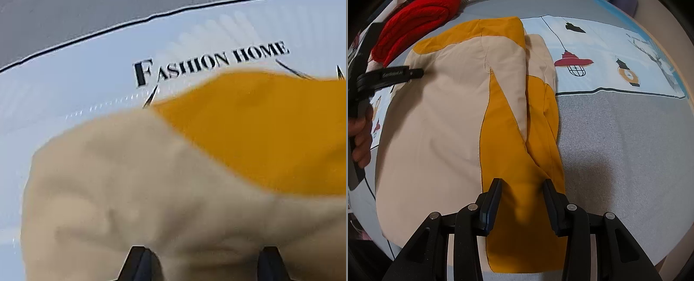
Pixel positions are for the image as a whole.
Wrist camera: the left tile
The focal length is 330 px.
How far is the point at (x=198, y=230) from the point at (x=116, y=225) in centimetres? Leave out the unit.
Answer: 3.1
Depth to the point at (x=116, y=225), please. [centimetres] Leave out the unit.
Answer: 11.9
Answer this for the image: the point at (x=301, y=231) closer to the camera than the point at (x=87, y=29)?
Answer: yes
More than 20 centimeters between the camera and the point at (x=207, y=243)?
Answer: no
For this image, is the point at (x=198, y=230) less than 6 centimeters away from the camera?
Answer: no
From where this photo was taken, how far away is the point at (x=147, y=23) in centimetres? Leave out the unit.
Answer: 28.9
